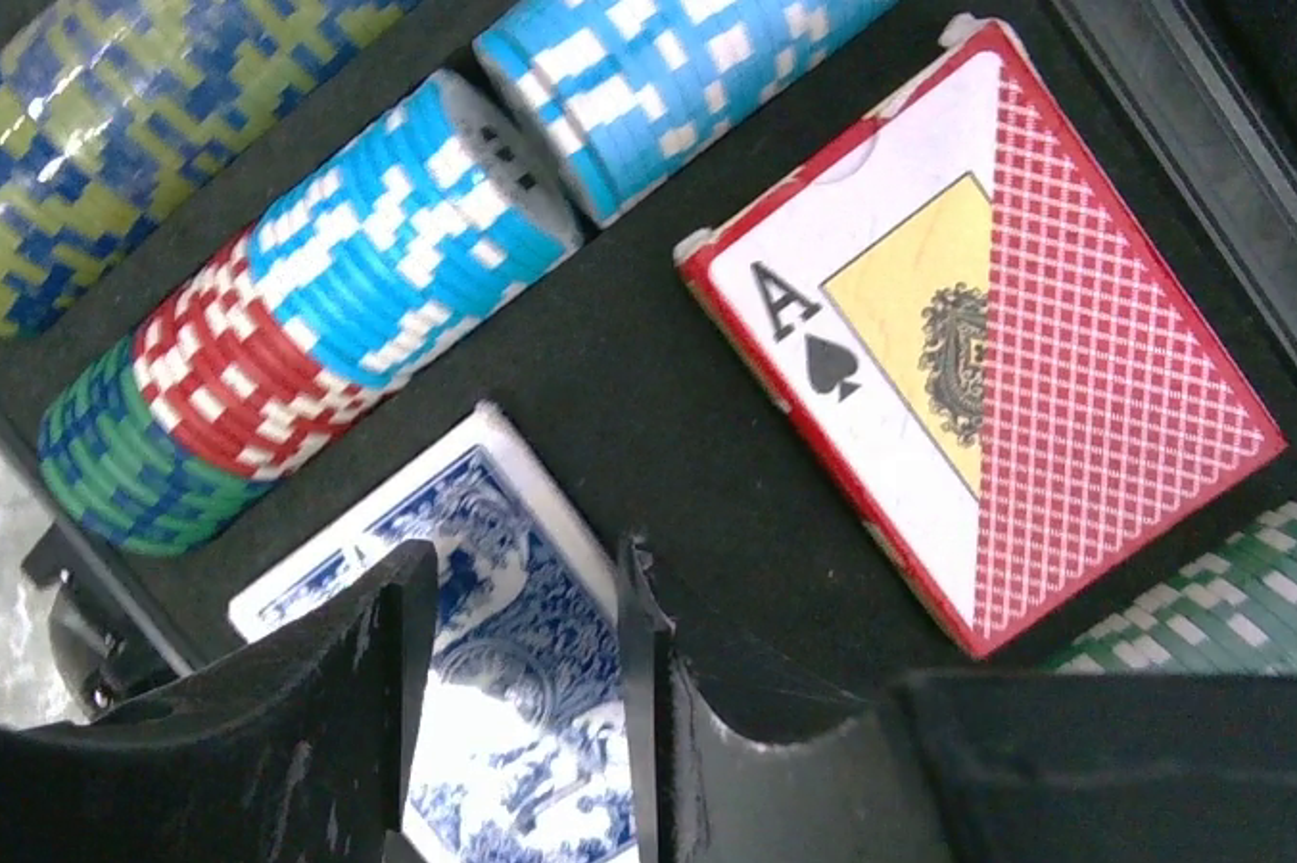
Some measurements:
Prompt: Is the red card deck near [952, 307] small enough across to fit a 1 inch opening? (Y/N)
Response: N

